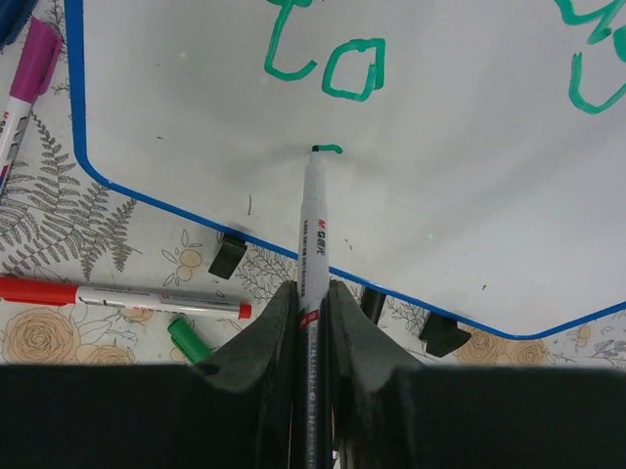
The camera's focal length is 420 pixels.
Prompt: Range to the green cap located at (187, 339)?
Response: About 255 mm

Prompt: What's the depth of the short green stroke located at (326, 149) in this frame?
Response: About 189 mm

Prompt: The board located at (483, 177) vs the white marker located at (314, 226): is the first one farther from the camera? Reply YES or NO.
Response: YES

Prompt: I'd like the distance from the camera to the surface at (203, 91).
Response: About 178 mm

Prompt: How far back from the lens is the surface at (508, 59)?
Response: About 143 mm

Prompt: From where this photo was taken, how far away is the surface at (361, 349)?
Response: About 87 mm

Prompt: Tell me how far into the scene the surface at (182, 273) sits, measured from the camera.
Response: About 258 mm

